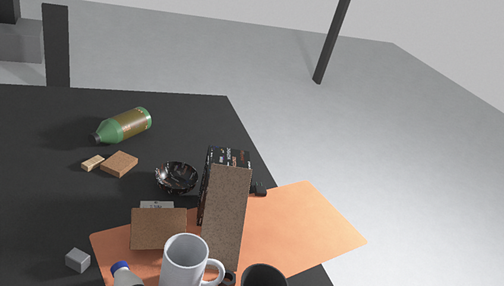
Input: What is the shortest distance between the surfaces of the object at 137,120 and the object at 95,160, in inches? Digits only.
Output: 1.1
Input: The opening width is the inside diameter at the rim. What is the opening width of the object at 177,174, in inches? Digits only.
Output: 4.0
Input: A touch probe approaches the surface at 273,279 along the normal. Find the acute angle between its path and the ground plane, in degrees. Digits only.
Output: 10
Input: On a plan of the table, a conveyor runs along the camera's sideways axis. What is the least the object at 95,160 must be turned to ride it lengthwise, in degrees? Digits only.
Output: 61
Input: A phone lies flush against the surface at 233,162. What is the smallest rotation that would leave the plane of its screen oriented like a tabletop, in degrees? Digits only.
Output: 0
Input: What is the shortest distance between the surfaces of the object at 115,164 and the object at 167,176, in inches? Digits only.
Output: 2.8
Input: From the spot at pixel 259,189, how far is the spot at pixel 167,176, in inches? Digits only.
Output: 9.2
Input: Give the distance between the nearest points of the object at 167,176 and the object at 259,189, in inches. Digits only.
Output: 5.9
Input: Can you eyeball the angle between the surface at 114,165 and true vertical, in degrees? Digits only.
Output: 89
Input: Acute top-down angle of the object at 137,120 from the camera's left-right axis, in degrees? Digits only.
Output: 59
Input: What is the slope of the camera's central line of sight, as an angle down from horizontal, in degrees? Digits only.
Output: 32
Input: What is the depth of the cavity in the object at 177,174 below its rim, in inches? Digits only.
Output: 1.3
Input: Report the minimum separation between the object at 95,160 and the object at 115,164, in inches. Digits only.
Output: 0.3
